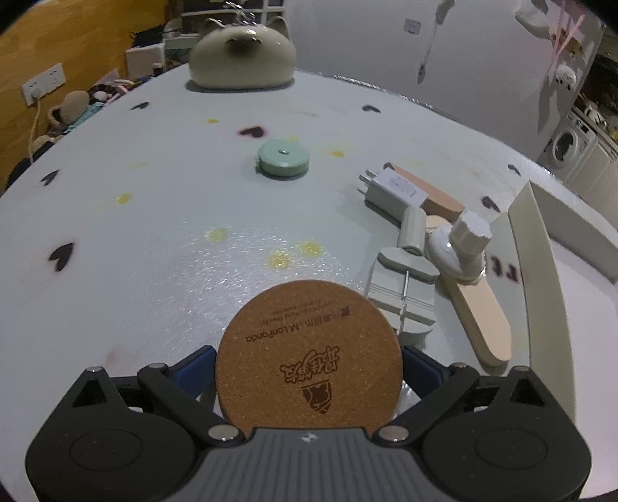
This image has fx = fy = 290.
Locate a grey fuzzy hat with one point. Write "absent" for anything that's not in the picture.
absent

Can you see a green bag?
No

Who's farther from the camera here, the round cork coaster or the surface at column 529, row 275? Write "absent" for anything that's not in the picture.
surface at column 529, row 275

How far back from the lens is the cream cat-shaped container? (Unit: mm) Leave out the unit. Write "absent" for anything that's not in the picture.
312

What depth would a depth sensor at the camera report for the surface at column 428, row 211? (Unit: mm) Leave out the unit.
249

